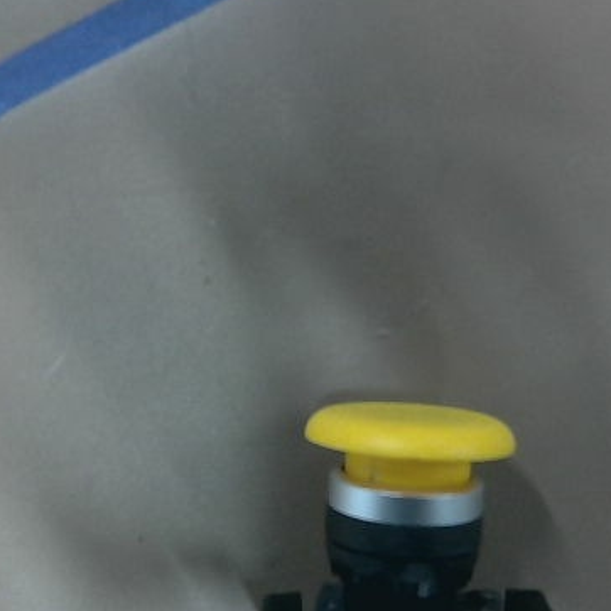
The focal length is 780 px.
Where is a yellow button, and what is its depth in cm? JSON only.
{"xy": [405, 448], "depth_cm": 13.0}
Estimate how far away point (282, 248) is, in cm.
16.6
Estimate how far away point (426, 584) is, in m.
0.134
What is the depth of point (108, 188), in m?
0.166
